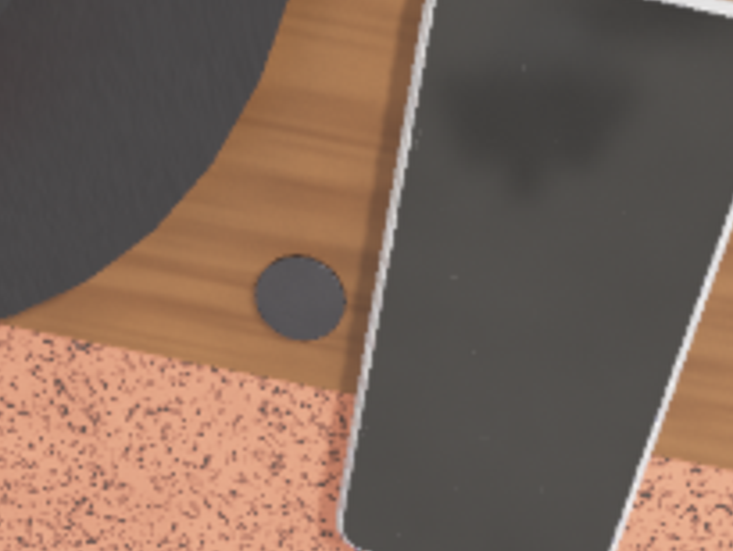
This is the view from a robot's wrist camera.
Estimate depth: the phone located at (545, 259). About 223 millimetres
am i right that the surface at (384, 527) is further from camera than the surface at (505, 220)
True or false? True
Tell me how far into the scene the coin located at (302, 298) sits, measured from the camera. About 243 millimetres
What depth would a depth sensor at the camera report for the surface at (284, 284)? About 243 millimetres
